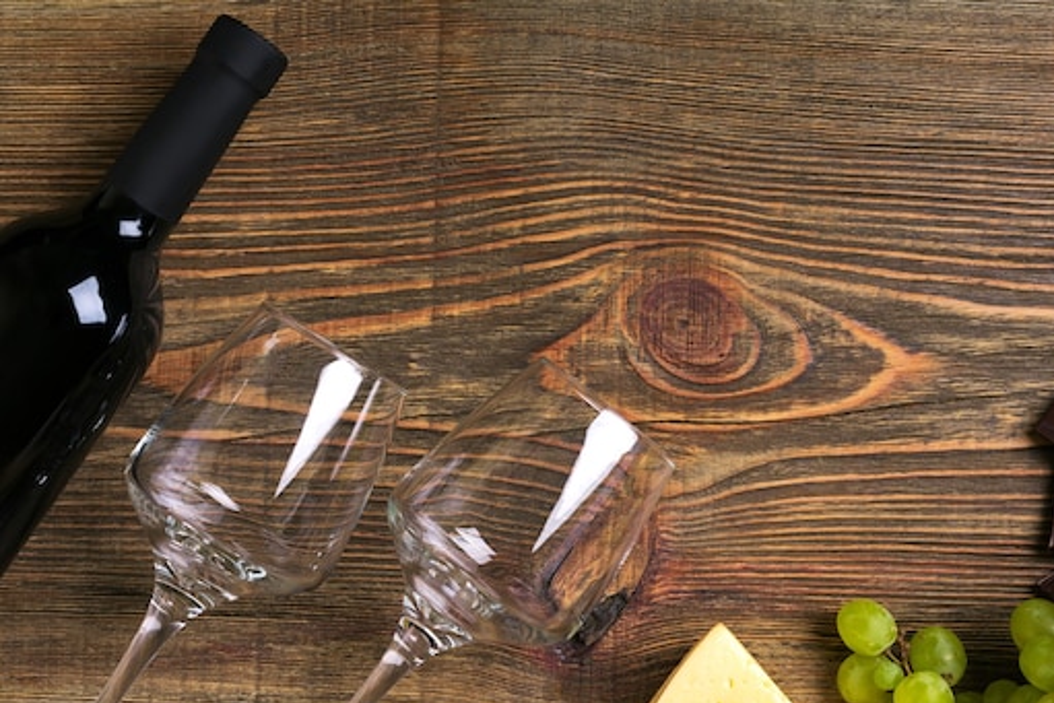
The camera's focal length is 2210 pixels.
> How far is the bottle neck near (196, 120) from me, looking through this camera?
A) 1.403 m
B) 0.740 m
B
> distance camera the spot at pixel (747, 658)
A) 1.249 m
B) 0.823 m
B
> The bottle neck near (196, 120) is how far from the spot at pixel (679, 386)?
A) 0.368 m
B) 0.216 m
B
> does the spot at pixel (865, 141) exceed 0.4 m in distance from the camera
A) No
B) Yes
B
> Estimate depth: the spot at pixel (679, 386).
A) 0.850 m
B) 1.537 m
A
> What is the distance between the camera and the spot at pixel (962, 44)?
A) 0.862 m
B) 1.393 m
A
